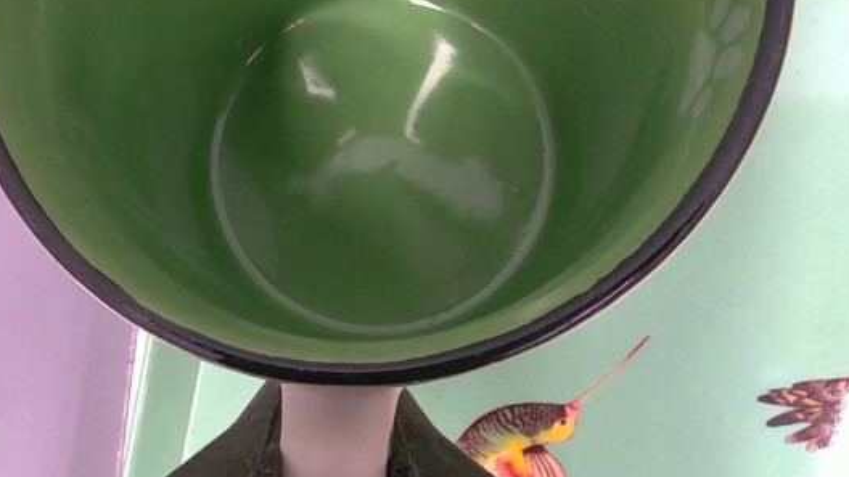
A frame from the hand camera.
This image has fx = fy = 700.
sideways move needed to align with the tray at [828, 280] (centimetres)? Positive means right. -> 12.3
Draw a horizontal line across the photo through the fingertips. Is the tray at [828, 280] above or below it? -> above
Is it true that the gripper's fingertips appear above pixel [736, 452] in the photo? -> yes
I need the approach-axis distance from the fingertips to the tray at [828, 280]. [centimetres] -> 3.3
